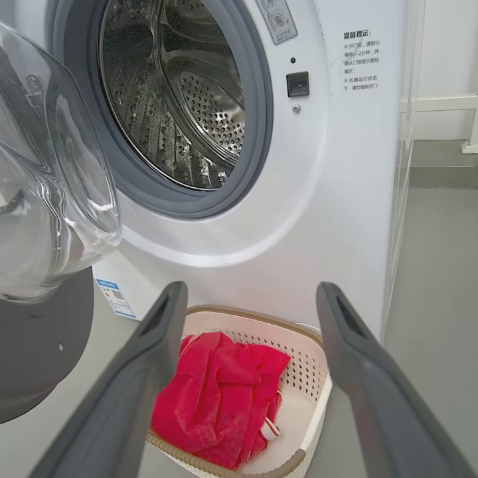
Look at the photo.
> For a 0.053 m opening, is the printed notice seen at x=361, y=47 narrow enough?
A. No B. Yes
B. Yes
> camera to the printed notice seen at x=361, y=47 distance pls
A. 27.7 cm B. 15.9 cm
A. 27.7 cm
